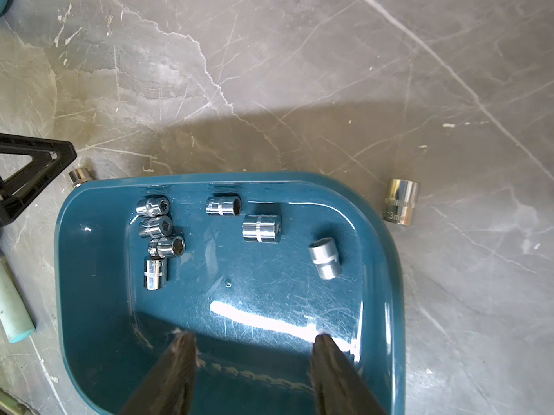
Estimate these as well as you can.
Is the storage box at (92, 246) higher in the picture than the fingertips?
Yes.
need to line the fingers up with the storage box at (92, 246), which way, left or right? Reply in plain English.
The lateral correction needed for the storage box is to the left.
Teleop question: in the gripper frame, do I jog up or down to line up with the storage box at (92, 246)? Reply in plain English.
To aim directly at the storage box at (92, 246), the end effector must shift, in its own frame, down.
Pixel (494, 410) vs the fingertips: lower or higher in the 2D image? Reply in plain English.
Pixel (494, 410) is lower in the 2D image.
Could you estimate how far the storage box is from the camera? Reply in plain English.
From where the picture was taken, the storage box is about 23 cm away.
